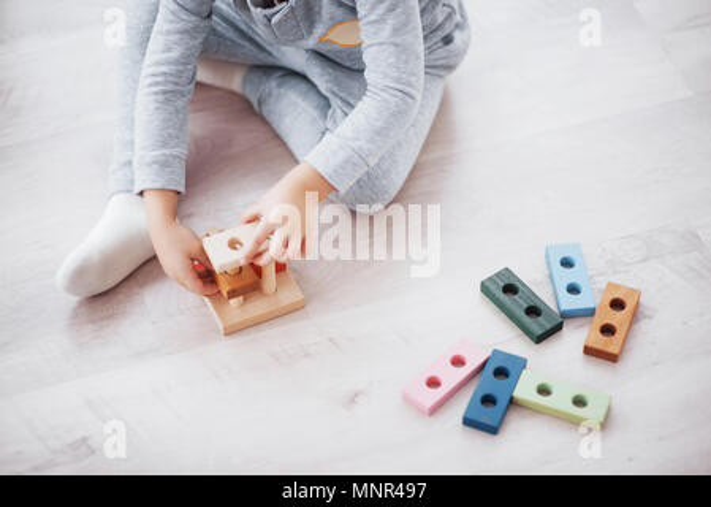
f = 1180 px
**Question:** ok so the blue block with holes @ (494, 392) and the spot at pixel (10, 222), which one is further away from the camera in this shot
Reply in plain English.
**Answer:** I'd go with the spot at pixel (10, 222).

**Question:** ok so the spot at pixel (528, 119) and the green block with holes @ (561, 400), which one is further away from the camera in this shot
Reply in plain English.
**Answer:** I'd go with the spot at pixel (528, 119).

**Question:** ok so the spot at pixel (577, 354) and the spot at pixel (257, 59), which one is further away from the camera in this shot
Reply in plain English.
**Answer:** I'd go with the spot at pixel (257, 59).

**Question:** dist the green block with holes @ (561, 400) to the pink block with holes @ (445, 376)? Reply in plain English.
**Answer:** The distance is about 0.110 m.

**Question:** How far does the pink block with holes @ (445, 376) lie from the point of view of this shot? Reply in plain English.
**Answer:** Approximately 1.119 m.

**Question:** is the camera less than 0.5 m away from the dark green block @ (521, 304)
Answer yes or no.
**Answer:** no

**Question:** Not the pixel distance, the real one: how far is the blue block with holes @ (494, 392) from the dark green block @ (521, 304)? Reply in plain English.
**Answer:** My estimate is 0.106 m.

